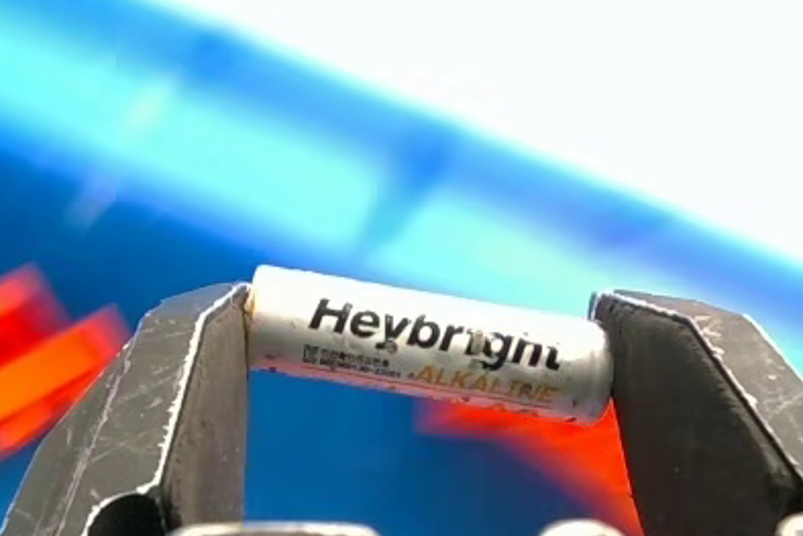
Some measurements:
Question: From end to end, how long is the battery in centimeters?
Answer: Approximately 4.5 cm.

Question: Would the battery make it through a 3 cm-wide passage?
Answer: Yes.

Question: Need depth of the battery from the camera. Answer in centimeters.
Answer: Approximately 10.1 cm.

